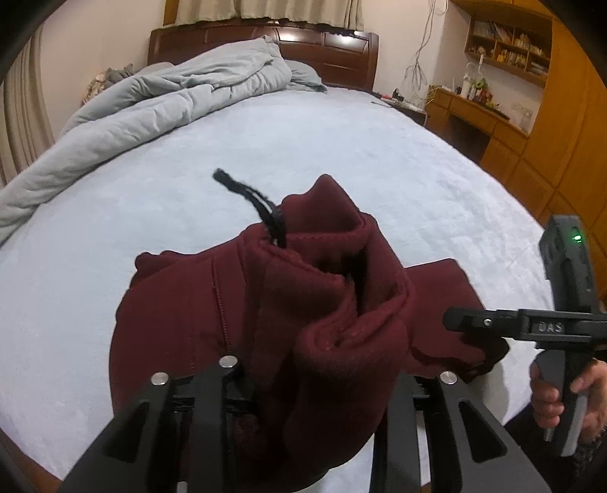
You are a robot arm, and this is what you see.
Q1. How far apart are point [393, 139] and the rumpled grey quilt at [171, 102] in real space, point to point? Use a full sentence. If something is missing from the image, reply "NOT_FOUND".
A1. The rumpled grey quilt at [171, 102] lies at a distance from point [393, 139] of about 28.8 inches.

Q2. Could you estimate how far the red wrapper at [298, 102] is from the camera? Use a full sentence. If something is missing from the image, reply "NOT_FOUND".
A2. NOT_FOUND

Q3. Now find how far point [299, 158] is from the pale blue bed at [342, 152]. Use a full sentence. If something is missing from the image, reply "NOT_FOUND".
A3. Between the pale blue bed at [342, 152] and point [299, 158], the distance is 4.6 inches.

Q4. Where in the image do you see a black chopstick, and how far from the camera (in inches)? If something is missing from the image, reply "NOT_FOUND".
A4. NOT_FOUND

